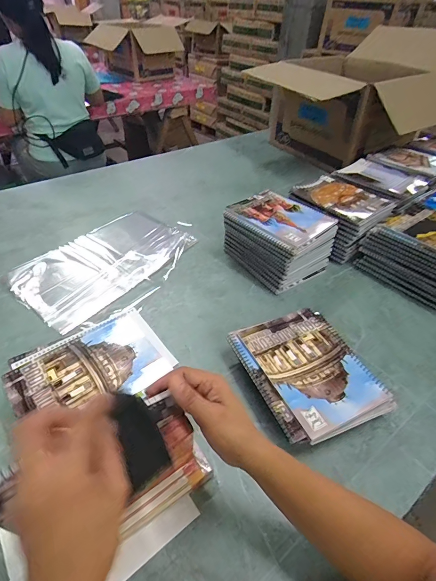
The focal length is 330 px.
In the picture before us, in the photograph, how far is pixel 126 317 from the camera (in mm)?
554

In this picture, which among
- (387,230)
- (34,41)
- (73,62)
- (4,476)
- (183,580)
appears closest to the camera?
(4,476)

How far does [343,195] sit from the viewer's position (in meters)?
0.797

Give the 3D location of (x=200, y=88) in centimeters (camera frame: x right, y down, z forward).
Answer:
(-13.3, -150.9, 240.9)

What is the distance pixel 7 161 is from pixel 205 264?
2.292 meters

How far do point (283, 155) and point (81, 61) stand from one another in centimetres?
105.1

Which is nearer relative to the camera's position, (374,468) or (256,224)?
(374,468)

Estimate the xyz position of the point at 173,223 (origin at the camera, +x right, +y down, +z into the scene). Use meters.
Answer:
(-0.121, -0.182, 0.884)

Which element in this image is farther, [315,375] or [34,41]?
[34,41]

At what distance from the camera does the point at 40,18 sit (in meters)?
1.342

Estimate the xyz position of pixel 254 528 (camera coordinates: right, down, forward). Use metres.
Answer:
(0.044, 0.285, 0.404)

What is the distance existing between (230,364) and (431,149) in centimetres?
102.9

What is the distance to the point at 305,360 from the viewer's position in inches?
20.62

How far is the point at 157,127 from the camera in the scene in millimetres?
2624

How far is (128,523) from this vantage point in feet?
1.234

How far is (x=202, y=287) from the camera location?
28.00 inches

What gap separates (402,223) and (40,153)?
1.625 metres

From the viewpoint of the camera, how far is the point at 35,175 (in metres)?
1.668

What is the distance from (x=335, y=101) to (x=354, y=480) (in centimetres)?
106.7

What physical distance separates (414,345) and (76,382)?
23.59 inches

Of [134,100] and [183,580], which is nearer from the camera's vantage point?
[183,580]

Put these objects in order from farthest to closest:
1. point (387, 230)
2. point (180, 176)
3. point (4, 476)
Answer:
point (180, 176) > point (387, 230) > point (4, 476)

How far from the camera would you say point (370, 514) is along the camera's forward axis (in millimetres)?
326
